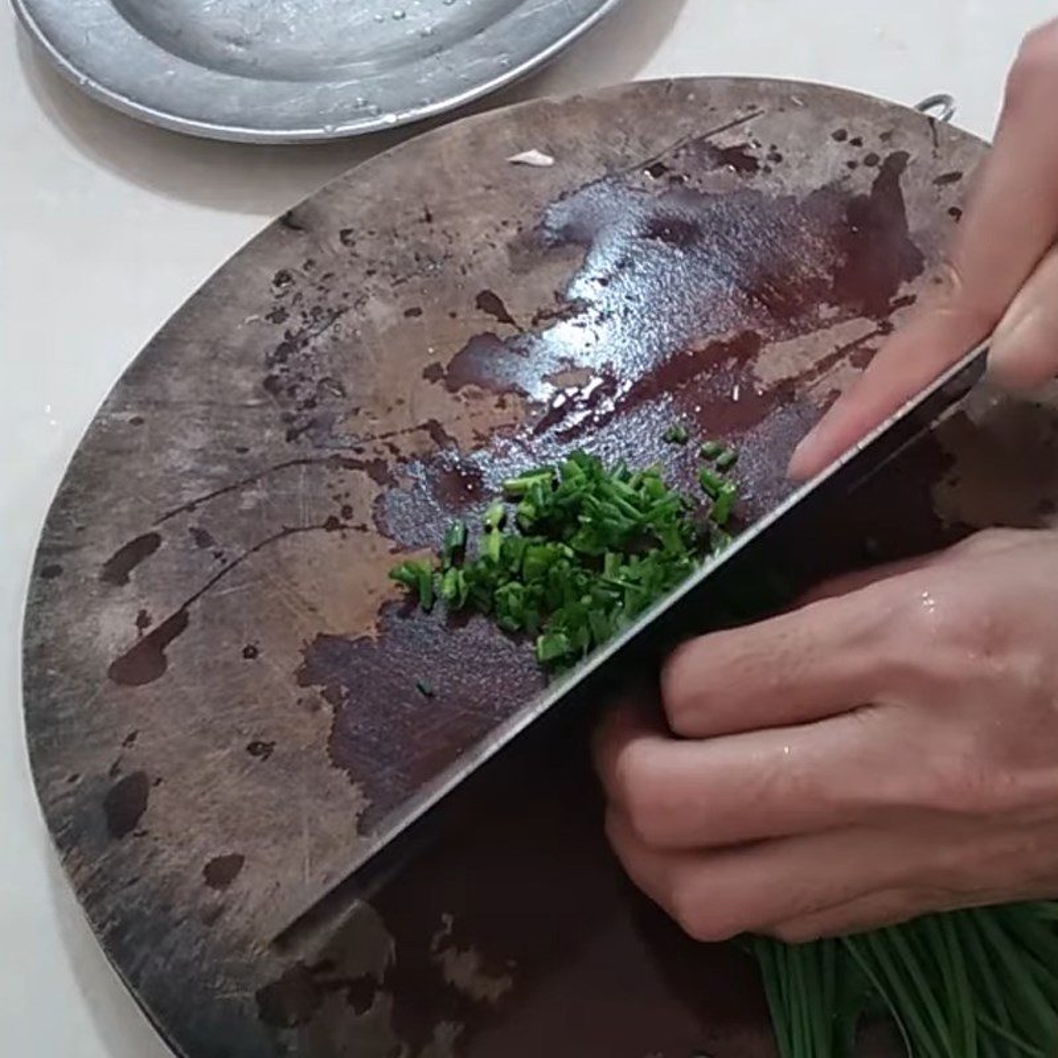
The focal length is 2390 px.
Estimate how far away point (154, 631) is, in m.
0.56
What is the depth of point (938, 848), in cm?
47.9
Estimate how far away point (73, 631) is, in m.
0.56
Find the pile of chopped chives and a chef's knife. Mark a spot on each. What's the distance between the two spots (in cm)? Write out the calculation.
Pile of chopped chives: at (578, 549), depth ≈ 55.7 cm
Chef's knife: at (652, 631), depth ≈ 50.6 cm
Offset across the image ≈ 2.2 cm
Depth offset = 55.7 − 50.6 = 5.1 cm
Total distance = √(offset across the image² + depth offset²) = √(2.2² + 5.1²) = 5.6 cm
